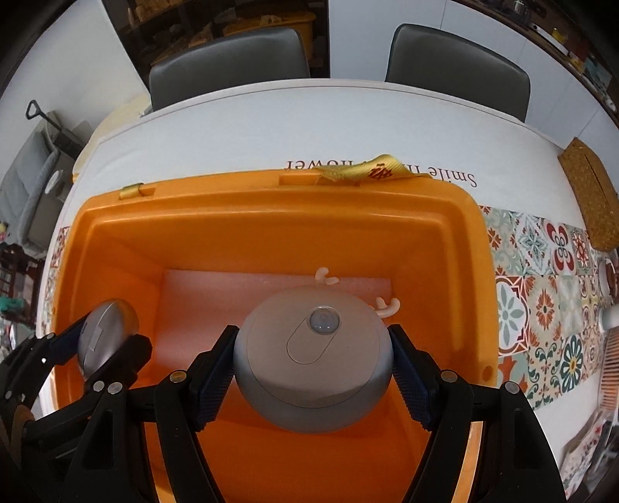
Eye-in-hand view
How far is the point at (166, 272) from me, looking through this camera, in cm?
24.3 centimetres
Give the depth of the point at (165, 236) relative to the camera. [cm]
15.5 centimetres
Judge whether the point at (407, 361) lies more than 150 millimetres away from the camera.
no
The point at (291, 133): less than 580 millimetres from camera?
yes
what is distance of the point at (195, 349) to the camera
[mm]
218 millimetres
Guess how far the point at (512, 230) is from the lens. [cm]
25.0 centimetres
